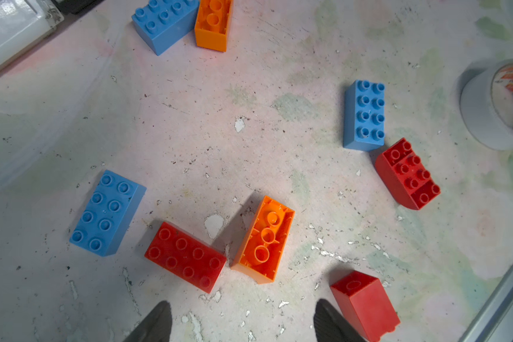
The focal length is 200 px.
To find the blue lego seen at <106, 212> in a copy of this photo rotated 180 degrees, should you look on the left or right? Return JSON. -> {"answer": "right"}
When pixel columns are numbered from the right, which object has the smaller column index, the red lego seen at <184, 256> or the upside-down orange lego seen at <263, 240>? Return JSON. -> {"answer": "the upside-down orange lego"}
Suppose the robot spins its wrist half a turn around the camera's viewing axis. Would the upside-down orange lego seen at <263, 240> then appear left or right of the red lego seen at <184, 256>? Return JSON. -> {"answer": "left"}
